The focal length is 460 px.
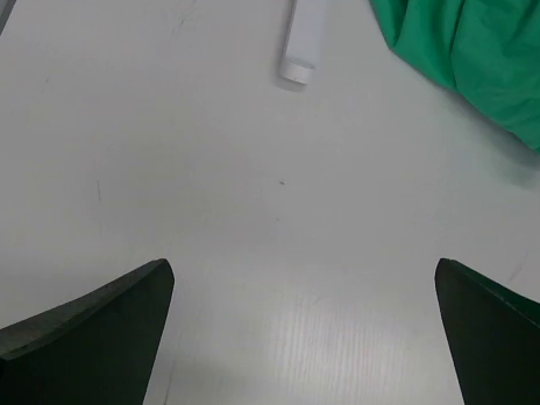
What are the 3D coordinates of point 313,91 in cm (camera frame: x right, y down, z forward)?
(4.2, -10.4, 42.9)

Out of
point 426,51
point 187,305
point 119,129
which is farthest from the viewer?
point 426,51

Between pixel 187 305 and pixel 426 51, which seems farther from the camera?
pixel 426 51

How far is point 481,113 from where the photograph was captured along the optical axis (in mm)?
446

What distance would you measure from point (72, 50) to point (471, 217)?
1.271ft

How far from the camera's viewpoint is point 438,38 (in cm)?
44.2

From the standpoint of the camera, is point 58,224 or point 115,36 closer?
point 58,224

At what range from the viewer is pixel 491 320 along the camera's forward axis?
0.333 feet

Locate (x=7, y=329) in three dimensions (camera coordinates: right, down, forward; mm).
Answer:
(-50, 25, 91)

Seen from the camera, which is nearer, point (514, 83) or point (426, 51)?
point (514, 83)

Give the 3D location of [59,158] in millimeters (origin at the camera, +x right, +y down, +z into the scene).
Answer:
(-169, -35, 383)

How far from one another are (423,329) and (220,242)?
0.19m

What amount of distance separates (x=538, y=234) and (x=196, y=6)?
393 millimetres

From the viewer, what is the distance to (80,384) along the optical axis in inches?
3.71

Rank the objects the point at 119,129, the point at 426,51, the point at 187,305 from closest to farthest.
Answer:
the point at 187,305 < the point at 119,129 < the point at 426,51

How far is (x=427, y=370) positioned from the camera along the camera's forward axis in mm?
377

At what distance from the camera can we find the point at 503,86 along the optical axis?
39.8 centimetres

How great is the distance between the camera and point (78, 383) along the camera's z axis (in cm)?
9.3

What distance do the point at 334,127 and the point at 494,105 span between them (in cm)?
15.1

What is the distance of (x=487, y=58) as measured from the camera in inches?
16.16

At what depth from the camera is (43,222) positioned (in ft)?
1.21

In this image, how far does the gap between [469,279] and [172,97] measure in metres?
0.34

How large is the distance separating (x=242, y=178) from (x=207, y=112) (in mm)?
67
